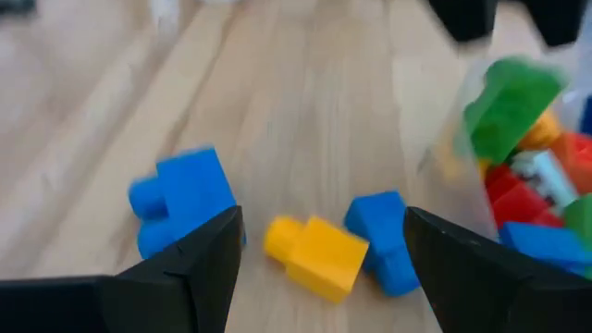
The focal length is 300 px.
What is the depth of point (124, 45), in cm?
30.6
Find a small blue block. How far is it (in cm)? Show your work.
Pixel: (144, 193)
Edges: (131, 203), (163, 196)
Span in pixels = sqrt((163 - 131)^2 + (203 - 196)^2) = 33 px
Actual span: about 2.0 cm
Depth = focal length * actual span / span in pixels = 300 * 2.0 / 33 = 18.2 cm
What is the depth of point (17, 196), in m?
0.196
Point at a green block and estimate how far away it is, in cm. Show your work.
Pixel: (524, 84)
Edges: (484, 86), (532, 124)
Span in pixels = sqrt((532 - 484)^2 + (124 - 86)^2) = 61 px
Actual span: about 3.6 cm
Depth = focal length * actual span / span in pixels = 300 * 3.6 / 61 = 17.7 cm
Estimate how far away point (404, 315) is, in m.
0.175
